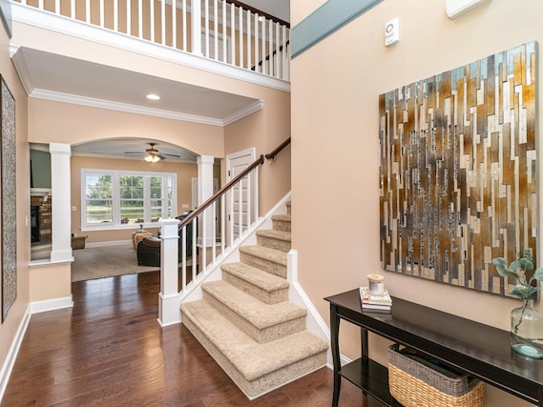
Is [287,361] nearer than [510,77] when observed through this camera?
No

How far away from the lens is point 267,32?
504 cm

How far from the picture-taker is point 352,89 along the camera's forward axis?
215 centimetres

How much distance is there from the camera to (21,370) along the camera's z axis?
7.11 feet

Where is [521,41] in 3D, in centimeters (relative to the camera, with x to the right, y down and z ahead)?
(114, -74, 136)

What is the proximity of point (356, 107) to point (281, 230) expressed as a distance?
1813 millimetres

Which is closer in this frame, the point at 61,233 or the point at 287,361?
the point at 287,361

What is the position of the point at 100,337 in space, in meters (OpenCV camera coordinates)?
(-1.64, 1.29, 2.69)

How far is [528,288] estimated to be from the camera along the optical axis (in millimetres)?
1196

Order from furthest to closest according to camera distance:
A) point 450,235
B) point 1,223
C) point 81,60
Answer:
point 81,60 > point 1,223 > point 450,235

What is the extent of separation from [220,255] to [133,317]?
46.5 inches

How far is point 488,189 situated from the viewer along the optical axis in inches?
56.8

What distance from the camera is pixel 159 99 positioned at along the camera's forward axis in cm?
371

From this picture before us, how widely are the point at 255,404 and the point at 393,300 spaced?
113 cm

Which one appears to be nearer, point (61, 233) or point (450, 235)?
point (450, 235)

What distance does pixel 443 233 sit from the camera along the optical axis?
162cm

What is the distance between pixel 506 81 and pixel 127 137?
4046 millimetres

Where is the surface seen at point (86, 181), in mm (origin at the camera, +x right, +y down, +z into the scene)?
(-5221, -618, 7884)

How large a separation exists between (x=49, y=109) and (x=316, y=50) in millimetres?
3238

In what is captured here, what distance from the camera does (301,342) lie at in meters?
2.29

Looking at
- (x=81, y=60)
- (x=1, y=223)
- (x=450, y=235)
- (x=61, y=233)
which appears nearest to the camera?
(x=450, y=235)

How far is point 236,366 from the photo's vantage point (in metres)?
2.02

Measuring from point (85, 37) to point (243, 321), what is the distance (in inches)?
119
